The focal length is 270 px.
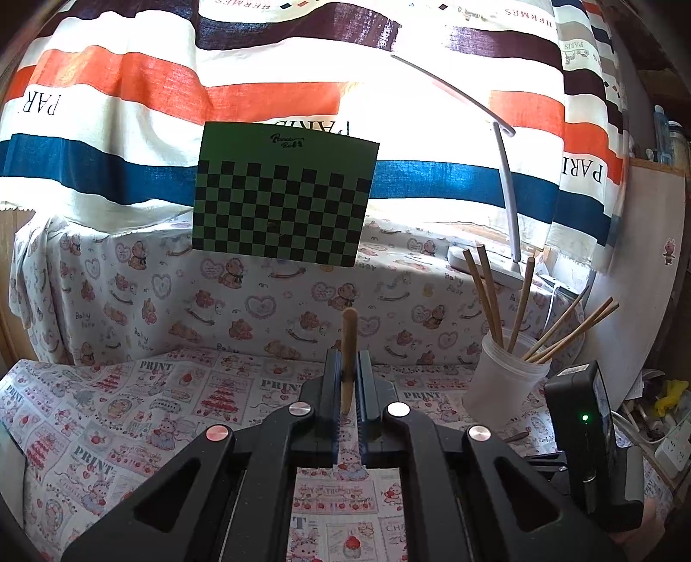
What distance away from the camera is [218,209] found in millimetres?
231

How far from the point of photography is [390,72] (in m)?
0.319

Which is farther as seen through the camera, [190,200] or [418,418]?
[190,200]

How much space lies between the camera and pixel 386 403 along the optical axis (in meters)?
0.084

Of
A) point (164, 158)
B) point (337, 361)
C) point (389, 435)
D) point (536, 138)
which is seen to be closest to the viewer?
point (389, 435)

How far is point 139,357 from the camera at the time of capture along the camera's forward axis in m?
0.283

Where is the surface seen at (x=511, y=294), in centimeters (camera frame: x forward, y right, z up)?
(35.5, 26.0, -0.8)

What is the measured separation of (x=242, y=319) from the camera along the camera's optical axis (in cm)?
30.3

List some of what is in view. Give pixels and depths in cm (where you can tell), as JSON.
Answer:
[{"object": "power strip", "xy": [674, 449]}, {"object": "green checkerboard card", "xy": [280, 203], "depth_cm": 23.9}, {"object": "wooden chopstick", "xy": [348, 342], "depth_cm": 10.8}, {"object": "white desk lamp", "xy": [505, 186], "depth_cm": 32.6}]

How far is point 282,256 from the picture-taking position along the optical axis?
263 millimetres

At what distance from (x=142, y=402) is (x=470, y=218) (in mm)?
546

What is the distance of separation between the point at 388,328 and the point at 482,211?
0.266 m

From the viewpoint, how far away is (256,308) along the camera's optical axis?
30.0 cm

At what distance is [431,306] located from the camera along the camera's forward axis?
13.35 inches

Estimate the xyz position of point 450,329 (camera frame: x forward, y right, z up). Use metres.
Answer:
(0.363, 0.155, -0.059)

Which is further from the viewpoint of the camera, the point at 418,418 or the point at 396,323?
the point at 396,323

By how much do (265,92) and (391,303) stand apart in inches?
12.32

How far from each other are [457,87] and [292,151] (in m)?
0.319
